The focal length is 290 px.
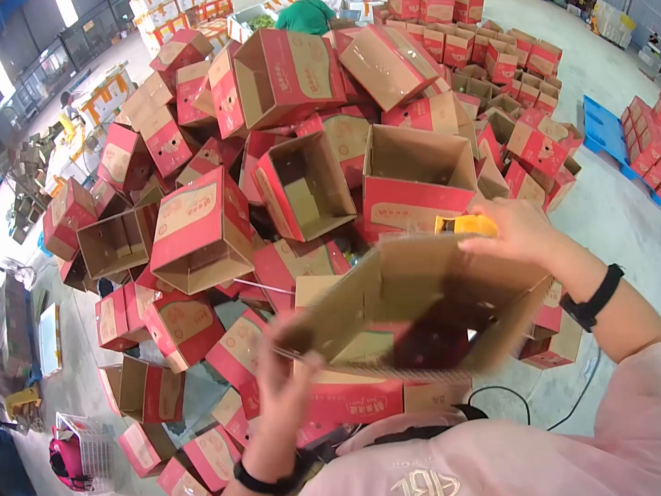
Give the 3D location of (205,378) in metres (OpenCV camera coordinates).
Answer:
(-0.593, 0.595, 1.130)

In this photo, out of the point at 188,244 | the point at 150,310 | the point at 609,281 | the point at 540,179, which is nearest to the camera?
the point at 609,281

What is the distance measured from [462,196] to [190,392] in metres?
1.349

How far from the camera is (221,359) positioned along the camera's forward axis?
0.943 meters

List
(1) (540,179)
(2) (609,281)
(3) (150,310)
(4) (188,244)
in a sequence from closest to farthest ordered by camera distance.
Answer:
1. (2) (609,281)
2. (4) (188,244)
3. (3) (150,310)
4. (1) (540,179)

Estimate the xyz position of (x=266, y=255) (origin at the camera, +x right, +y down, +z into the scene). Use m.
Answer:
(-0.207, 0.024, 0.908)

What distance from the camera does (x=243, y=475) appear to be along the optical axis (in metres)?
0.249

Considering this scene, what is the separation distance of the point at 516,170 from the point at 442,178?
625 mm

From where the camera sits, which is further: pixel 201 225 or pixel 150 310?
pixel 150 310

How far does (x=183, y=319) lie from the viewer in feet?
3.236

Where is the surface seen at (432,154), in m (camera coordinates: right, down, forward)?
(0.280, -0.262, 0.730)

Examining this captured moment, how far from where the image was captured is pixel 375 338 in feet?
2.095

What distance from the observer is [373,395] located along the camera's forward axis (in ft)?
1.908

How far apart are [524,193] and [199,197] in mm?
1340

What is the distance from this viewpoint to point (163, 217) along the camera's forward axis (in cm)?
76.7

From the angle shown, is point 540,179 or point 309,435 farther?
point 540,179

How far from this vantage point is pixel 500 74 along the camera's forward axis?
1.643 m

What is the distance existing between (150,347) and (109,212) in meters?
0.814

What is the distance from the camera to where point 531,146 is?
1029mm

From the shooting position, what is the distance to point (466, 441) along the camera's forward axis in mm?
194

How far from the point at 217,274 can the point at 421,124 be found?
0.814m

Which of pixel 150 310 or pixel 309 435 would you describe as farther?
pixel 150 310

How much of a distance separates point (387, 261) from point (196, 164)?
1.061 meters
